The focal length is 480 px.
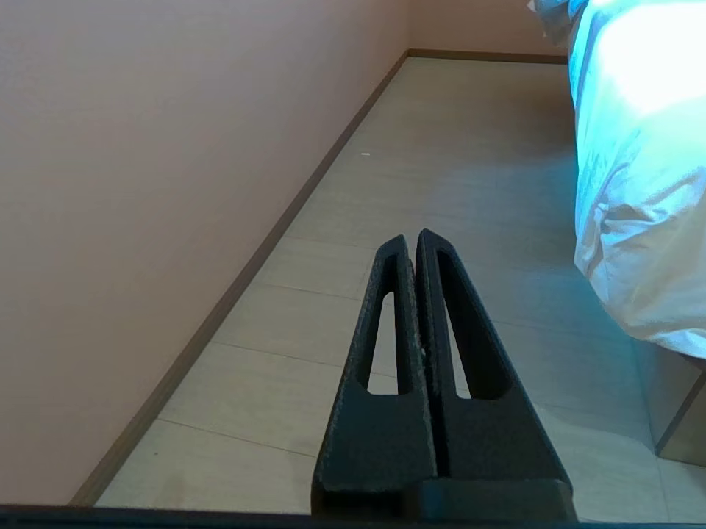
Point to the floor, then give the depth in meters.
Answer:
[458,148], 1.729 meters

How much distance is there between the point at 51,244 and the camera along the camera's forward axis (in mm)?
652

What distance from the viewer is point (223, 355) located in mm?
1015

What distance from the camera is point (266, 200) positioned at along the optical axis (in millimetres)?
1245

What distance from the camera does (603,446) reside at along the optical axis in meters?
0.797

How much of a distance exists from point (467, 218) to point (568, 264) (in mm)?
312

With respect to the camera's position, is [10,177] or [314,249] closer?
[10,177]

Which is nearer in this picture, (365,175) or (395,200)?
(395,200)

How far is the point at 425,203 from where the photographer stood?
1.443 metres

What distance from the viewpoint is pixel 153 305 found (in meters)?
0.865

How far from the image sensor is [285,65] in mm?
1237

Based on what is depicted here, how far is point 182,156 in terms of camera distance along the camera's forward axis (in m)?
0.889

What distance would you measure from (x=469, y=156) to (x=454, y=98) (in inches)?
22.31

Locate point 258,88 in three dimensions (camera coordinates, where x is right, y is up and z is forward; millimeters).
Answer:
(-218, 410, 1129)

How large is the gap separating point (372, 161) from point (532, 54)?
1442 mm

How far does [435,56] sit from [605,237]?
2323 millimetres

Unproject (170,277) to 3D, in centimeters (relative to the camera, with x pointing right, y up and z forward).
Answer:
(-33.9, -2.4, 90.6)

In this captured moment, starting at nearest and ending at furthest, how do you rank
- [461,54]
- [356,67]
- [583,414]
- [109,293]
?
[109,293] → [583,414] → [356,67] → [461,54]
